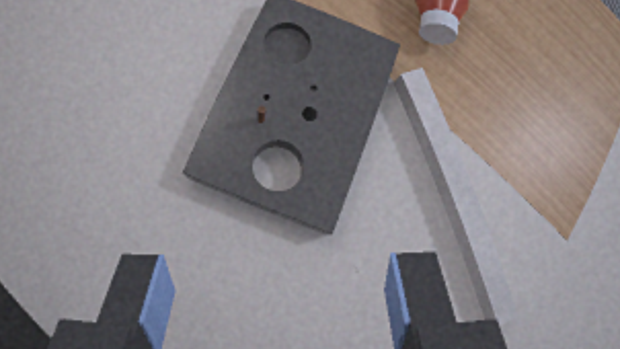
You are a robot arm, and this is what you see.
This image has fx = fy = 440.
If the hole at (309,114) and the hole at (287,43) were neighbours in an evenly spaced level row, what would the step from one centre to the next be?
5.5 cm
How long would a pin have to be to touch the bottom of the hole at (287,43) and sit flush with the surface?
0.9 cm
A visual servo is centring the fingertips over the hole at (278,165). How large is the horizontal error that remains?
6.4 cm
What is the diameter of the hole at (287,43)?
3.4 cm
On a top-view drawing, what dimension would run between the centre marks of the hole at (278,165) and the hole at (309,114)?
4.1 cm
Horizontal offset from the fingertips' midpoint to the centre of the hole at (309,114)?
10.4 cm
